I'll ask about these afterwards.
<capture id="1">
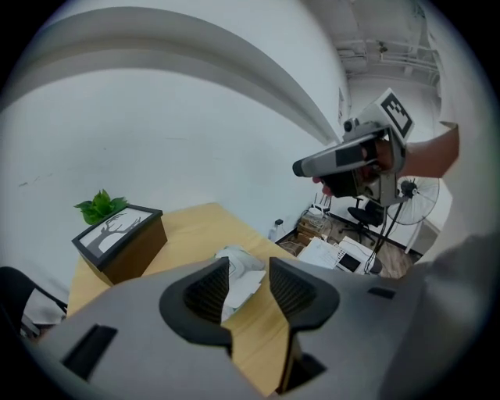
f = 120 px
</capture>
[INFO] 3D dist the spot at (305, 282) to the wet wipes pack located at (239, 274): 19.7 centimeters
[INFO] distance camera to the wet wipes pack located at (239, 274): 21.9 centimeters
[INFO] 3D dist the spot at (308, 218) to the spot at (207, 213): 143.6 centimeters
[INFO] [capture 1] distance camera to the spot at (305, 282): 6.1 centimeters
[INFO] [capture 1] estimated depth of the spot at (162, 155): 38.4 centimeters
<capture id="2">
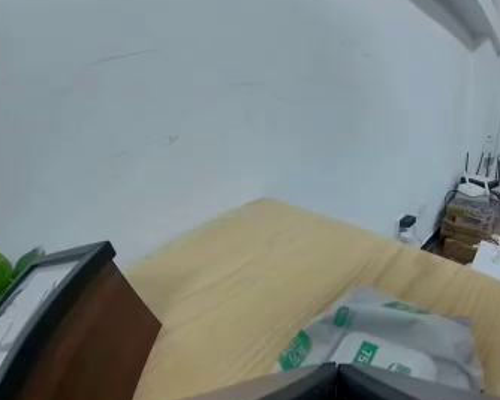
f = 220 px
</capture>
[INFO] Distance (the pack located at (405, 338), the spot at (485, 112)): 260.0 centimeters
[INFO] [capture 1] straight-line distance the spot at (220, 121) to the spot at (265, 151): 35.8 centimeters
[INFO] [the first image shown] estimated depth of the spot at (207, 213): 51.1 centimeters
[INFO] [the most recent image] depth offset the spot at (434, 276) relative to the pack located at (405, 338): 7.9 centimeters
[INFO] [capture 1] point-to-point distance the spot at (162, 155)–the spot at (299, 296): 54.8 centimeters
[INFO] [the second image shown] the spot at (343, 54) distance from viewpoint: 53.5 centimeters
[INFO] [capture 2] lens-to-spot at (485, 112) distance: 137.8 centimeters
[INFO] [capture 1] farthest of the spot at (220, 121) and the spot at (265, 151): the spot at (265, 151)
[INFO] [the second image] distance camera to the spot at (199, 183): 44.0 centimeters
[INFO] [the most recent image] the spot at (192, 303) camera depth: 26.1 centimeters
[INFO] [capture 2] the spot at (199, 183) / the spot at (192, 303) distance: 23.3 centimeters
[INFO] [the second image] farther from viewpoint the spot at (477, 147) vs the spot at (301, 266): the spot at (477, 147)
